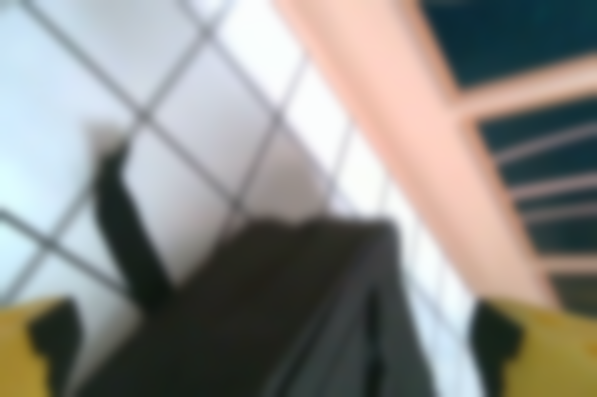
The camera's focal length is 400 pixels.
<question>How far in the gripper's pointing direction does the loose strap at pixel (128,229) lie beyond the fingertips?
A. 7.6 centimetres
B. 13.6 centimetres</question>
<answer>B</answer>
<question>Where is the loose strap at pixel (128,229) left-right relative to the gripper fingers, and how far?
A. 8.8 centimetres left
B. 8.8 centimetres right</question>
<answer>A</answer>
